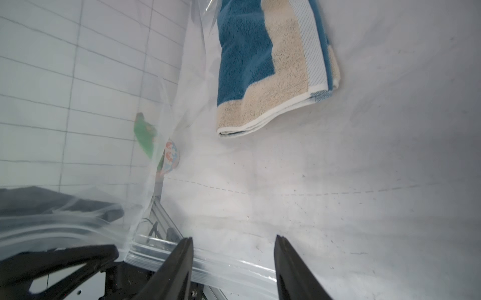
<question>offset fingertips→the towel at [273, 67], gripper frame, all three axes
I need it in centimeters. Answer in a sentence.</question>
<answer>Using the gripper's own axes, the move from the fingertips to the towel at [273, 67] is 4.6 cm right, 8.0 cm up and 17.5 cm forward.</answer>
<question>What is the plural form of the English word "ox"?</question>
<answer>Oxen</answer>
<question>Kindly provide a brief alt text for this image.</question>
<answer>A folded cloth on a pale surface, viewed from above a dark gripper.</answer>
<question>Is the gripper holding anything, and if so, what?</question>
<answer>No object is visible between the gripper's fingers.</answer>
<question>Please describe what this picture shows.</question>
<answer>A blue and beige folded cloth lies on a pale surface beside a white tiled wall, with a clear plastic-like material at the left and dark gripper fingers at the bottom.</answer>
